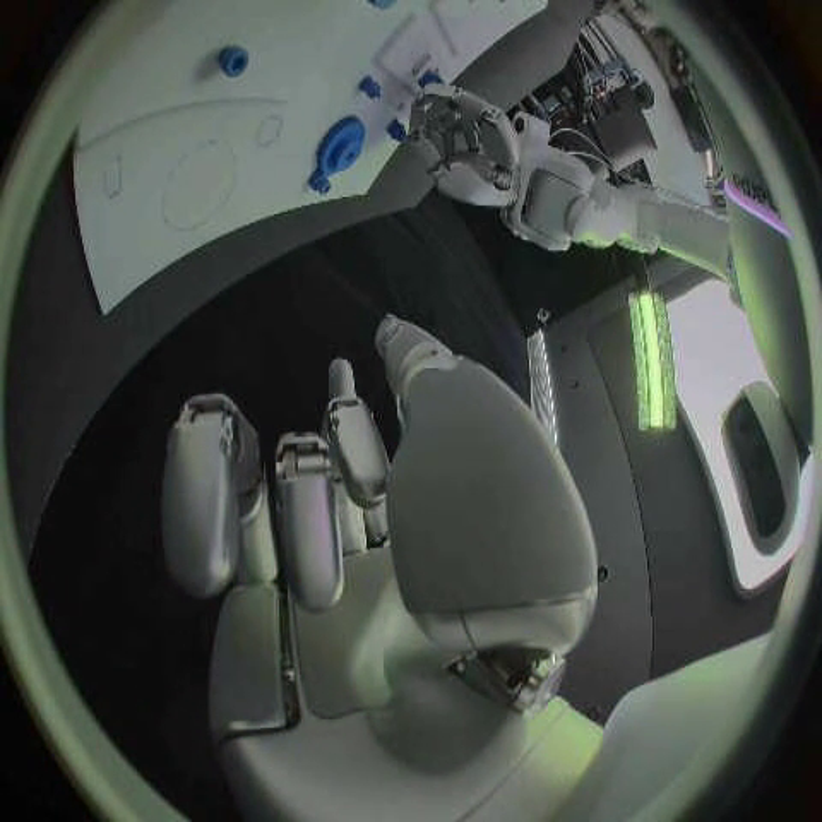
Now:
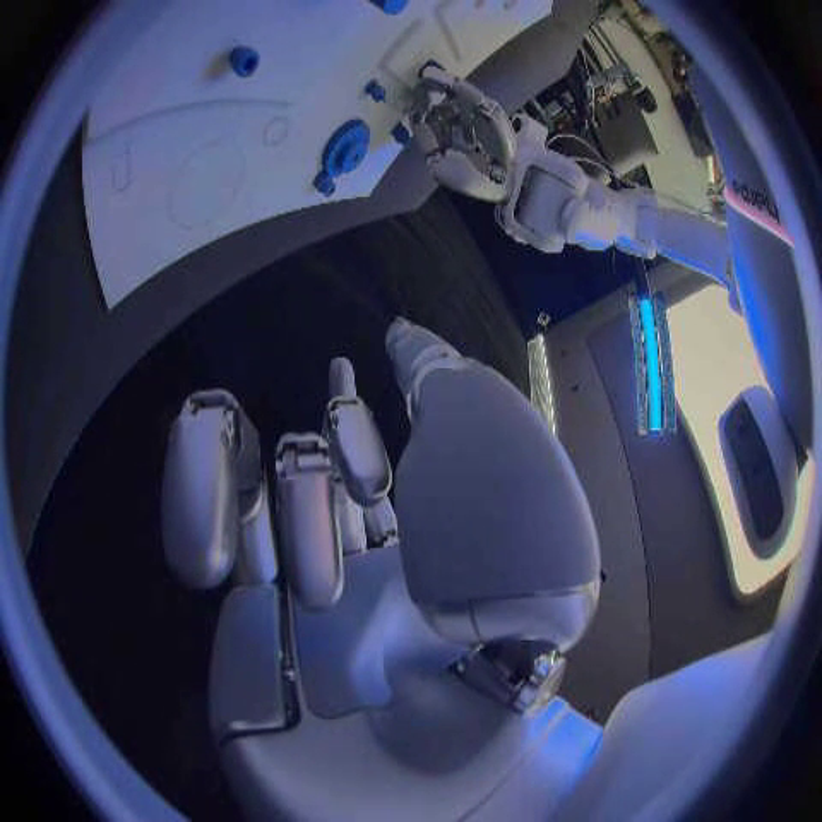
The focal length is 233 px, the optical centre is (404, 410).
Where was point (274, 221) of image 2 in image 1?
[270, 221]
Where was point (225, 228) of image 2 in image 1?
[220, 229]
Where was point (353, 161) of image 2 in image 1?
[348, 159]
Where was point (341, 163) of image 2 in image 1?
[336, 161]
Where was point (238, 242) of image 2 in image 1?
[234, 242]
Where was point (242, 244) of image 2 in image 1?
[238, 244]
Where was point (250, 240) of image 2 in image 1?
[246, 240]
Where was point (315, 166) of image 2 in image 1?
[310, 165]
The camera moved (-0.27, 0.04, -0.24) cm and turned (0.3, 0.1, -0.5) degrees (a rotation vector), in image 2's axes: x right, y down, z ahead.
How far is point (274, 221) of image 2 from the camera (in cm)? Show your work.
Match in image 1: (270, 221)
Lens distortion: too large to triangulate
Estimated depth ≈ 22.8 cm
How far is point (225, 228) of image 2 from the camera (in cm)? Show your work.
Match in image 1: (220, 229)
Lens distortion: too large to triangulate
Estimated depth ≈ 15.3 cm
